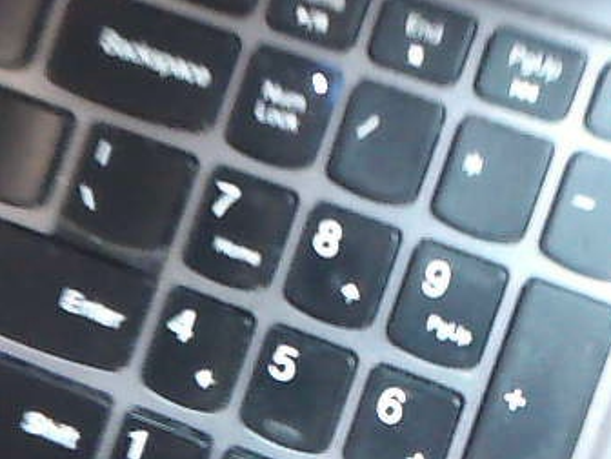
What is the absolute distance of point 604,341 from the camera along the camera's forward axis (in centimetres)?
11.2

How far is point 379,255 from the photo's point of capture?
0.380 feet

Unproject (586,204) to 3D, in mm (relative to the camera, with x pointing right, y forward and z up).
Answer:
(38, 111, 3)

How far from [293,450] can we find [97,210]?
4.4 centimetres

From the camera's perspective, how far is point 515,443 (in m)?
0.115

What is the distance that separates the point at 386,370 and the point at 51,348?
0.049 metres

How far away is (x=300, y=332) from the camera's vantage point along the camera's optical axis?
11.8cm

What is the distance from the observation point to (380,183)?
0.379ft

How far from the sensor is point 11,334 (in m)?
0.125

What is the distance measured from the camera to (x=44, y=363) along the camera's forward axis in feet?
0.408

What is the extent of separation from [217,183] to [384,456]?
0.045 m

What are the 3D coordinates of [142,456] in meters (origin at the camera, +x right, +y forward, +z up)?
(-0.023, 0.123, -0.032)

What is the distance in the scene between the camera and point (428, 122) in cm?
11.4

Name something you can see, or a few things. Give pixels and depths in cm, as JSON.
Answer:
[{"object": "keypad", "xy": [353, 336], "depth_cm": 11.8}]
